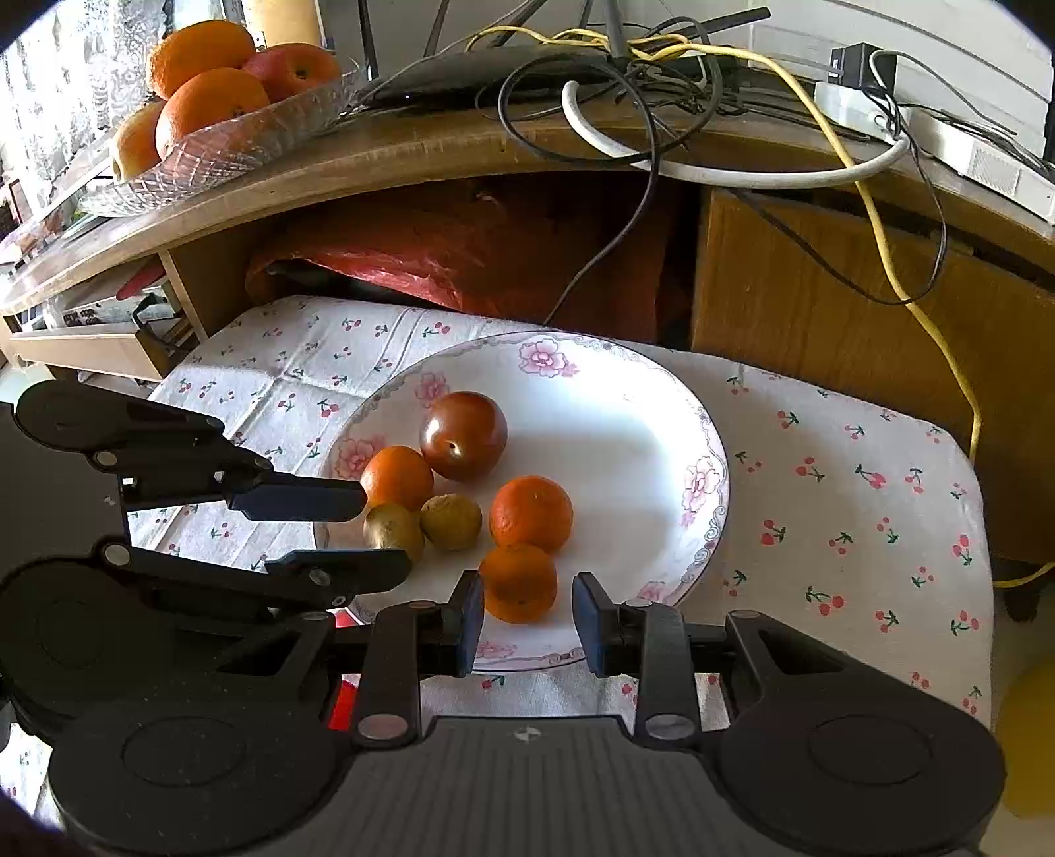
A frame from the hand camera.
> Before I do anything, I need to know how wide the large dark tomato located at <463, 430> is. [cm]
3.9
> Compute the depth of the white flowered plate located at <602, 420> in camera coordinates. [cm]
24.8
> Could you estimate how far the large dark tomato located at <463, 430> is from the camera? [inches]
8.4
